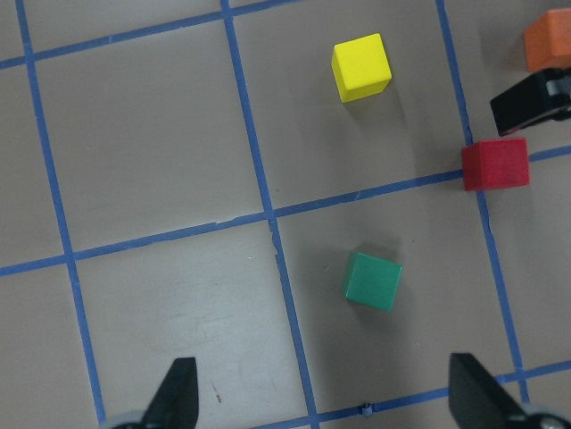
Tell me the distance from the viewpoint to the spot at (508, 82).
47.3 centimeters
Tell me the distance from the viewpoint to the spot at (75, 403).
47.7 centimeters
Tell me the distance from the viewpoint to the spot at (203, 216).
47.7 centimeters
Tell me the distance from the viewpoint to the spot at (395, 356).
47.1 centimeters
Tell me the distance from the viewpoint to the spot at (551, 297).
46.9 centimeters
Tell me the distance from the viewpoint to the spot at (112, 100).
48.0 centimeters
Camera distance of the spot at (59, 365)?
47.8 centimeters
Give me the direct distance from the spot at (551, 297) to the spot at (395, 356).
19.0 centimeters
